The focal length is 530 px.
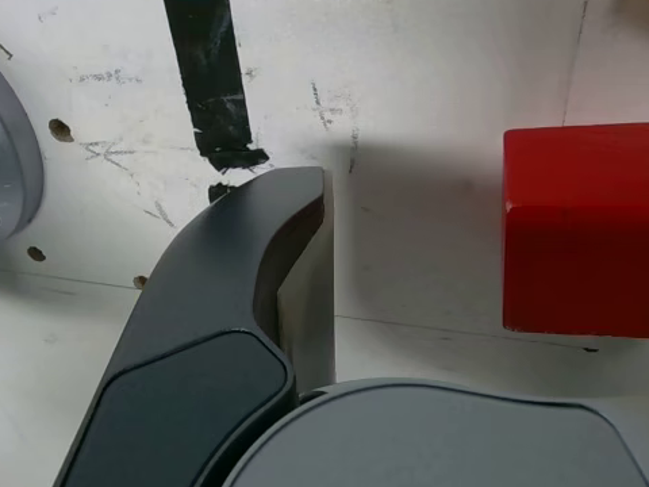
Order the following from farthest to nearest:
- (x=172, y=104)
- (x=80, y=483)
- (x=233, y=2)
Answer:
(x=172, y=104) → (x=233, y=2) → (x=80, y=483)

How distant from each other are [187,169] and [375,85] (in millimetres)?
71

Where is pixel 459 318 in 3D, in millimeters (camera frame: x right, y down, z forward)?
(48, 27, 190)

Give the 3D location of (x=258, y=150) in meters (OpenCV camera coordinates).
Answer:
(-0.021, -0.029, 0.167)

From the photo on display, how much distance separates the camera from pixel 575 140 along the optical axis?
0.429ft

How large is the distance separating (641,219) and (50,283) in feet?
0.741

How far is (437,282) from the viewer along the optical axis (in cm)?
18.3

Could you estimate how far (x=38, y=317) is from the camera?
25.0 cm

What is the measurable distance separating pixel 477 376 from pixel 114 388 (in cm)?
16.5

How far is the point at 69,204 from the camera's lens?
0.200 metres

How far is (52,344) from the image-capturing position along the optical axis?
10.29 inches

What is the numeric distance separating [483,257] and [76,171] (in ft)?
0.479

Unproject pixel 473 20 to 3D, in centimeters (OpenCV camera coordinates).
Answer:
(3.7, -5.5, 13.1)

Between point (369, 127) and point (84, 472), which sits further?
point (369, 127)

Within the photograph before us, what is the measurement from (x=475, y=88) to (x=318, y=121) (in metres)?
0.045

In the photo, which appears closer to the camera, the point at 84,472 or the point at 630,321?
the point at 84,472

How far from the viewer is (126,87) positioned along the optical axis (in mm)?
164

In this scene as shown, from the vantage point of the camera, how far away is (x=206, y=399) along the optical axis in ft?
0.220

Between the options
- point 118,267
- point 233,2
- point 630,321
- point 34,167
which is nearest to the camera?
point 630,321

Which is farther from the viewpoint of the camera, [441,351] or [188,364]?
[441,351]

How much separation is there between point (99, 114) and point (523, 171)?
133mm

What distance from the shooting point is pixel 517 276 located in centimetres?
11.7

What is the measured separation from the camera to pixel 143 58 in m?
0.157
